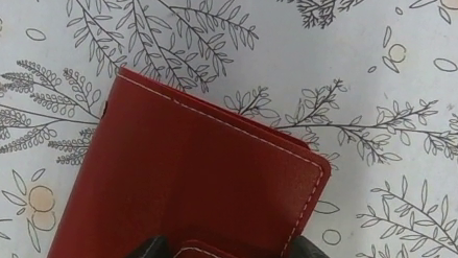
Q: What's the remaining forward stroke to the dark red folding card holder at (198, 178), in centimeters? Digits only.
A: 1.4
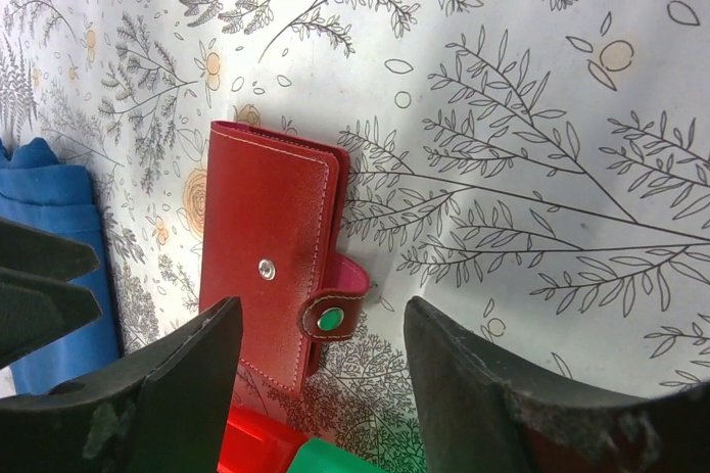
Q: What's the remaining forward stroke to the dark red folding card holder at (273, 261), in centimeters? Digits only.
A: 3.2
